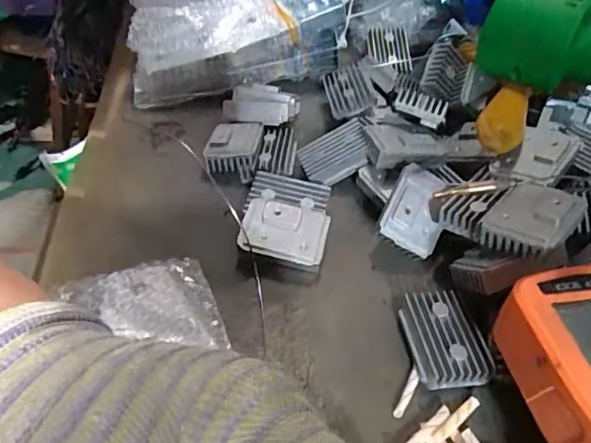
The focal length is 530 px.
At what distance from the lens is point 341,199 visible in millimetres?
331

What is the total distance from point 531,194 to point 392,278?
0.267ft

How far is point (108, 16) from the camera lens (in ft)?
2.192

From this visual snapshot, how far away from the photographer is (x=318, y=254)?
276mm

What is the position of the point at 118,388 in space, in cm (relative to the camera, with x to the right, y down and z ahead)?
(-4.0, 3.8, 12.0)

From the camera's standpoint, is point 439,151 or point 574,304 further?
point 439,151

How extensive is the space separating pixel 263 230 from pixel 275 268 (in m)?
0.022

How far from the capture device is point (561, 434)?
0.181 m

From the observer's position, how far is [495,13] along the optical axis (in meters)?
0.316

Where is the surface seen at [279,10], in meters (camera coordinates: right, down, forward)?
(-0.012, -0.161, 0.402)

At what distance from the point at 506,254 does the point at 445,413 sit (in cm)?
7.7

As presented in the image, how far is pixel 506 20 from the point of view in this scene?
1.039 ft

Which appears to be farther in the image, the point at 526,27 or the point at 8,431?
the point at 526,27

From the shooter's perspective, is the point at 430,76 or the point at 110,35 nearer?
the point at 430,76

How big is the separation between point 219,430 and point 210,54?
0.316 metres

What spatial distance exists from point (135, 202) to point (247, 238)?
0.088 meters

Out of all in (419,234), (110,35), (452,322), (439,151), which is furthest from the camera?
(110,35)

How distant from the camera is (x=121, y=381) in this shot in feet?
0.396

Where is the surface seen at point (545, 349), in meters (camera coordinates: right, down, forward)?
(0.088, 0.045, 0.186)

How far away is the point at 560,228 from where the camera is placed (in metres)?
0.236

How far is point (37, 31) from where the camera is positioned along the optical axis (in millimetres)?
853

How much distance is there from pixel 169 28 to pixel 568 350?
323 mm

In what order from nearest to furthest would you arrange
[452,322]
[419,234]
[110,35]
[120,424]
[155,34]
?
[120,424], [452,322], [419,234], [155,34], [110,35]
